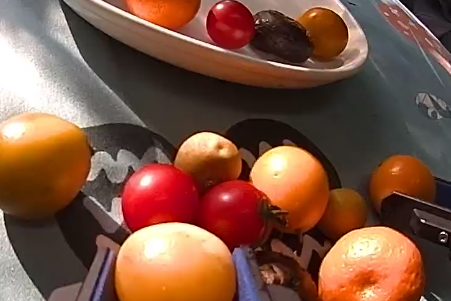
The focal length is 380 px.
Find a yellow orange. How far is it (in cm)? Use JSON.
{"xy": [35, 164], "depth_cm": 12.0}
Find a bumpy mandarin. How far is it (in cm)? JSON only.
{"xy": [371, 281], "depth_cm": 12.5}
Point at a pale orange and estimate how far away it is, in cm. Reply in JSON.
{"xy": [176, 279], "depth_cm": 10.5}
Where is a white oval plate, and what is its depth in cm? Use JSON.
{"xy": [350, 64], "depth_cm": 22.3}
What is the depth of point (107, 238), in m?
0.143
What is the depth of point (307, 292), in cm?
13.1
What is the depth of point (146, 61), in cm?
21.3
